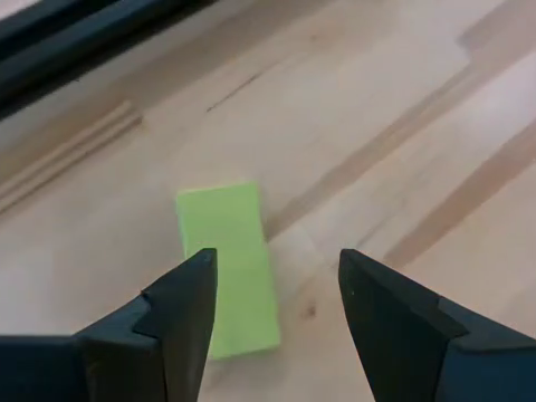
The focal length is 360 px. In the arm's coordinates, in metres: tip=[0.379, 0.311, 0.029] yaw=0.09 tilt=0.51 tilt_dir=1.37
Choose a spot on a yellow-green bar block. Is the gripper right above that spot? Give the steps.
Yellow-green bar block: pixel (226, 268)
Going straight down, the gripper lands at: (267, 264)
Gap right in the image: about -0.015 m
Gap up in the image: about -0.001 m
Image right, in the arm's axes = (cos(yaw), sin(yaw)) = (cos(0.09), sin(0.09)) = (0.996, 0.090)
Image up, in the arm's axes = (-sin(yaw), cos(yaw)) = (-0.090, 0.996)
Move = gap right * image right + gap up * image up = -0.015 * (0.996, 0.090) + (-0.001) * (-0.090, 0.996) = (-0.015, -0.002) m
Goal = tip + move = (0.379, 0.311) + (-0.015, -0.002) = (0.364, 0.309) m
Length of the move = sqrt((-0.015)^2 + (-0.002)^2) = 0.015 m
Lined up (within 0.02 m)? 0.015 < 0.02, so yes
